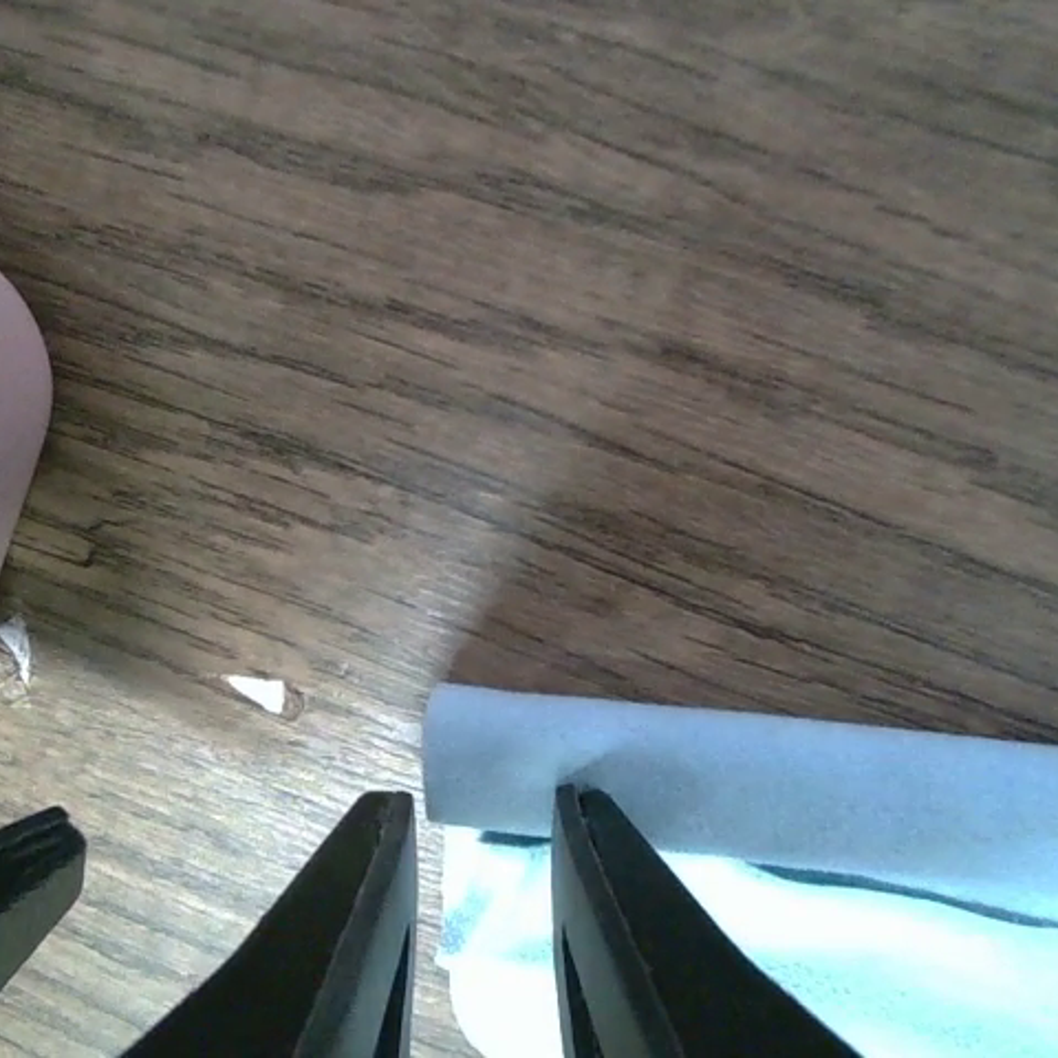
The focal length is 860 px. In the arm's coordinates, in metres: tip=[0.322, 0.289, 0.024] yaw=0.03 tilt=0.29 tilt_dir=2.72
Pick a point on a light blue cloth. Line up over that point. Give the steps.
Light blue cloth: at (825, 783)
Where the gripper would land: (487, 824)
Error right in the picture: about 0.035 m
Error up in the picture: about 0.010 m
Picture right, in the arm's axes = (cos(yaw), sin(yaw)) = (cos(0.03), sin(0.03)) = (1.000, 0.030)
Picture up, in the arm's axes = (-sin(yaw), cos(yaw)) = (-0.030, 1.000)
Move = error right * picture right + error up * picture up = 0.035 * (1.000, 0.030) + 0.010 * (-0.030, 1.000) = (0.035, 0.011) m
Goal = tip + move = (0.322, 0.289) + (0.035, 0.011) = (0.357, 0.300) m
Distance to move = sqrt(0.035^2 + 0.011^2) = 0.037 m
Already lined up (within 0.02 m)? 0.037 >= 0.02, so no
